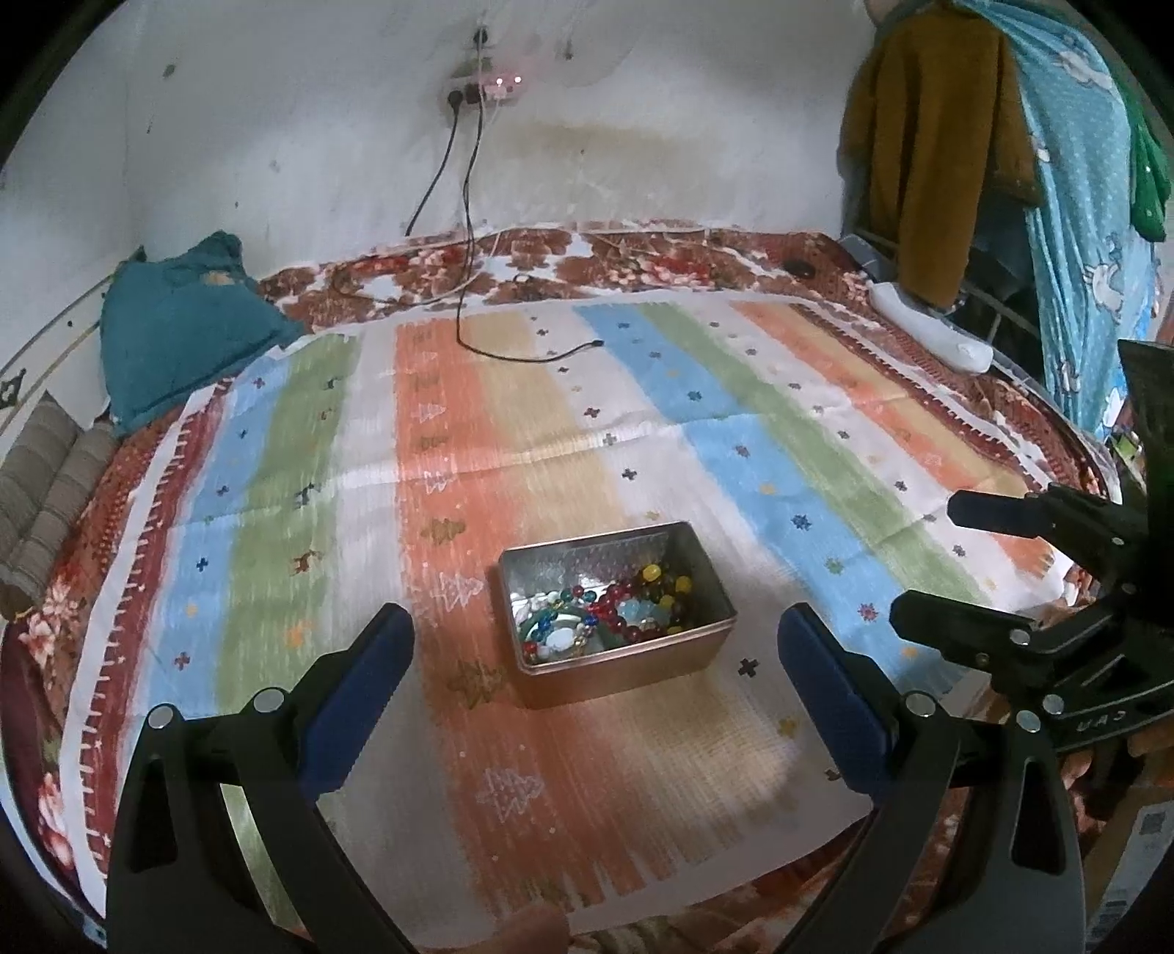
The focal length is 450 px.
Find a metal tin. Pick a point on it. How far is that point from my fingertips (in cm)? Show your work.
Where the fingertips would meet: at (593, 602), depth ~ 13.1 cm
Metal tin: at (536, 568), depth ~ 31.8 cm
Forward = object depth - fingertip depth = 31.8 - 13.1 = 18.7 cm
Right of the fingertips ~ -4.2 cm
Down from the fingertips ~ 2.5 cm
Straight-line distance = sqrt(forward**2 + right**2 + down**2) = sqrt(18.7**2 + (-4.2)**2 + 2.5**2) = 19.3 cm
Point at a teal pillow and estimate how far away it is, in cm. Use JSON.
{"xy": [226, 323], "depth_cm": 58.2}
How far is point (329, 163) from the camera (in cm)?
71.2
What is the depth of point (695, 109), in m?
0.87
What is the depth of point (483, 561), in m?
0.37
